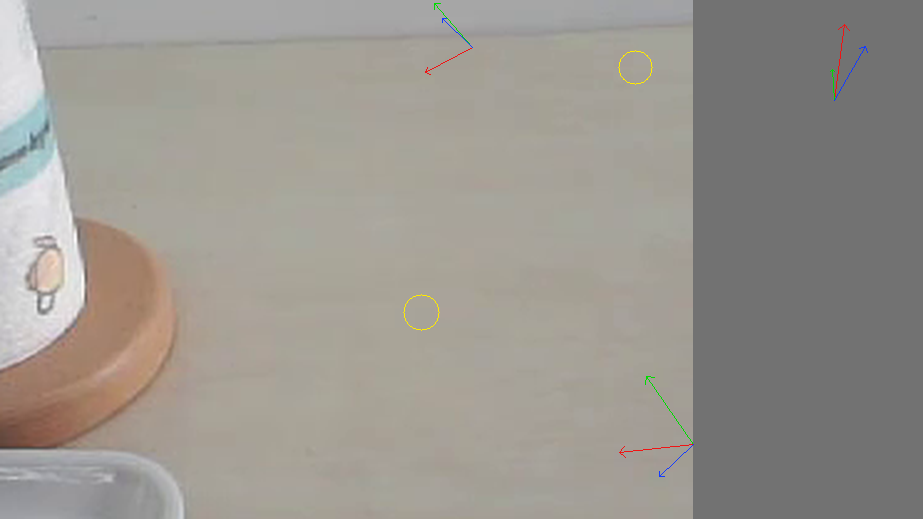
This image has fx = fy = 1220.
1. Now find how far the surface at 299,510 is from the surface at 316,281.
Approximately 125 millimeters.
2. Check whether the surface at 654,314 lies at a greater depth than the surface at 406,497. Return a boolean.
True
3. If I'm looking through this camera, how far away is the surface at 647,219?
492 millimeters.
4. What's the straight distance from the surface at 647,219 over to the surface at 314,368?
Looks like 159 millimeters.
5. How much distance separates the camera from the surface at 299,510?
About 364 millimeters from the camera.
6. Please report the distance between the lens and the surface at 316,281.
It's roughly 470 millimeters from the lens.
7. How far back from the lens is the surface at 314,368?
I'd say 423 millimeters.
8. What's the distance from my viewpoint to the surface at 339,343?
Somewhere near 433 millimeters.
